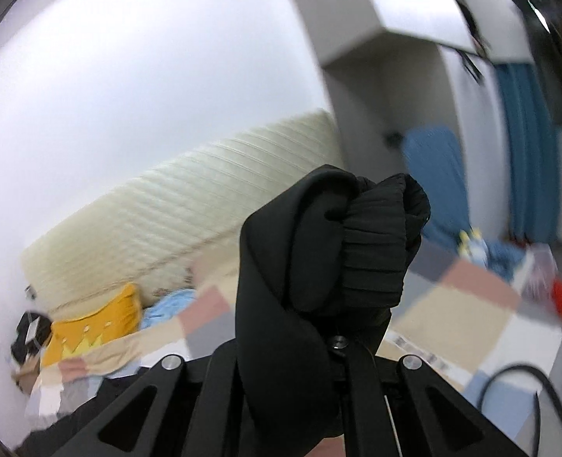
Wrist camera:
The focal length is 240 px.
Q: Does the camera see the point at (480, 342) from a shorter distance than the point at (451, 186)?
[a] No
[b] Yes
A: [b]
Q: What distance separates the point at (456, 208) from the camera?
[a] 45.5 centimetres
[b] 80.5 centimetres
A: [b]
Q: Which is farther from the spot the photo was taken from, the point at (127, 366) or the point at (236, 81)?
[a] the point at (127, 366)
[b] the point at (236, 81)
A: [b]
Q: Is the point at (322, 246) less than 20 centimetres away from where the picture was taken?
[a] No
[b] Yes
A: [b]
Q: The point at (249, 371) — depth?
[a] 6.6 centimetres
[b] 3.5 centimetres
A: [a]
Q: So how far is the point at (456, 208) from the point at (127, 366)?
[a] 136.2 centimetres
[b] 74.5 centimetres
A: [a]
